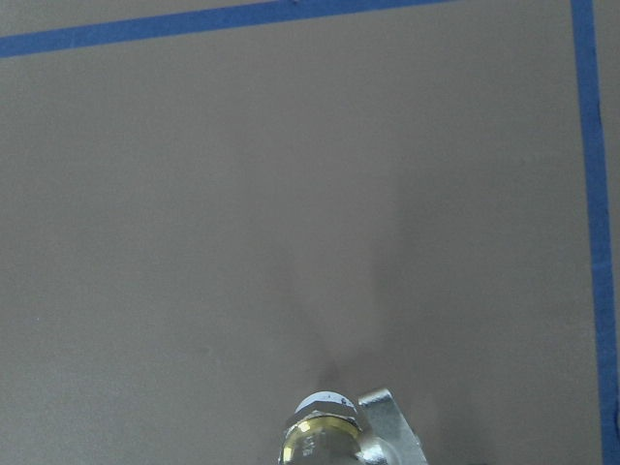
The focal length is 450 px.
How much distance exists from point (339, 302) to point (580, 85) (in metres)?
0.158

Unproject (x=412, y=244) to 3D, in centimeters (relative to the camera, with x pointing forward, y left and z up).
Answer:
(22.5, -5.1, -0.5)

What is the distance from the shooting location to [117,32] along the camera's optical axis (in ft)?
0.724

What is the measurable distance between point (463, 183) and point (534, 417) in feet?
0.411

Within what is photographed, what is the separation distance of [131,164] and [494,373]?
0.212 metres

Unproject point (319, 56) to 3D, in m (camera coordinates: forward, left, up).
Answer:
(0.219, -0.004, 0.087)

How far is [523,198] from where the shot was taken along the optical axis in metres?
0.221

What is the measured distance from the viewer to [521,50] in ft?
0.708

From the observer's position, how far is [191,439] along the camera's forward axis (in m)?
0.237

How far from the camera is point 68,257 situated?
0.231 metres

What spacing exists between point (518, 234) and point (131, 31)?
0.216 metres

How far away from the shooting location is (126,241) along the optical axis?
0.229 meters

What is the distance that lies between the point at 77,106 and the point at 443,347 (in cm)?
22.0

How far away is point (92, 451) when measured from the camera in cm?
23.9

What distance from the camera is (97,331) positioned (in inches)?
9.20

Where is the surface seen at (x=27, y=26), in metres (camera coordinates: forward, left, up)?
(0.222, 0.140, 0.103)

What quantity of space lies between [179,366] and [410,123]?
0.170 metres

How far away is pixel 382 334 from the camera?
229 mm
